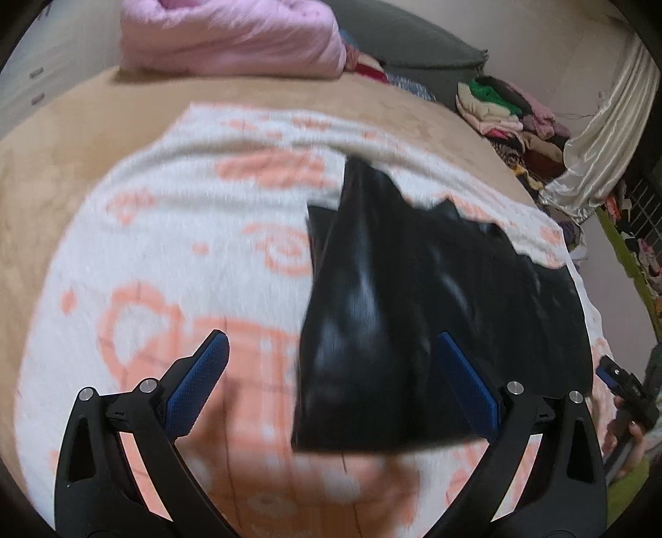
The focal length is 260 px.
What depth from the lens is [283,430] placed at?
0.14 meters

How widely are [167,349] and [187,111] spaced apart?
1.338ft

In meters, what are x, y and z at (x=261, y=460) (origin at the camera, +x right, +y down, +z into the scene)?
(-0.043, 0.121, 0.118)

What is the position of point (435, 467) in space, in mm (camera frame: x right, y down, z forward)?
(82, 159, 139)

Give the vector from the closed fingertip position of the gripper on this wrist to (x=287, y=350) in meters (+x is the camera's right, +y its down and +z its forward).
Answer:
(-0.030, 0.027, 0.041)

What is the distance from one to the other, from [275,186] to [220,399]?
0.740ft

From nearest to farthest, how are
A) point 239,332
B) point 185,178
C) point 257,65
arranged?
point 239,332 → point 185,178 → point 257,65

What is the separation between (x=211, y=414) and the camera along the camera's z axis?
126mm

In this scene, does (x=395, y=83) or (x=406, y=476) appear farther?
(x=395, y=83)

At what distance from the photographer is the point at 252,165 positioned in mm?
281

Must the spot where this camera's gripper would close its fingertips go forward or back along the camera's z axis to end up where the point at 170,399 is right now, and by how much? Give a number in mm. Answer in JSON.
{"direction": "back", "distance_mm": 70}

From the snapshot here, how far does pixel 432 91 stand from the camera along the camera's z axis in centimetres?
143.7

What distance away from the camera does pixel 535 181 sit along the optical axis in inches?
50.26

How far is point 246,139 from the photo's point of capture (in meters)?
0.29

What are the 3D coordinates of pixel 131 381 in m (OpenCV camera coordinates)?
(-0.132, 0.078, 0.117)

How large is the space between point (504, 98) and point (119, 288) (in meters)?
1.94

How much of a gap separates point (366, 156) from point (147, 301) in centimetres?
35.6

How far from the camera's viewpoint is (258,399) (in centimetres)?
14.4

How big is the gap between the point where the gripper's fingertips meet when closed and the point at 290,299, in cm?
7.5

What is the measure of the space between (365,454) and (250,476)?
78 mm

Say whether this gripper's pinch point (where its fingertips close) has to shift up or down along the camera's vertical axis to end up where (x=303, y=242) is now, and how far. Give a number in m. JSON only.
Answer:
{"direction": "up", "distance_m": 0.055}

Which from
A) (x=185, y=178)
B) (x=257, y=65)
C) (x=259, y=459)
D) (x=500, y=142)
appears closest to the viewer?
(x=259, y=459)

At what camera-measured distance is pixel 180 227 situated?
0.664ft

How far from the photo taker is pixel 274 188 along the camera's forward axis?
27.4 cm

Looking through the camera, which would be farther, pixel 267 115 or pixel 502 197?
pixel 502 197

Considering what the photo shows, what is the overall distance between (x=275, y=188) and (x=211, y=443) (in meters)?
0.25

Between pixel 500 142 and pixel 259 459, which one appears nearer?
pixel 259 459
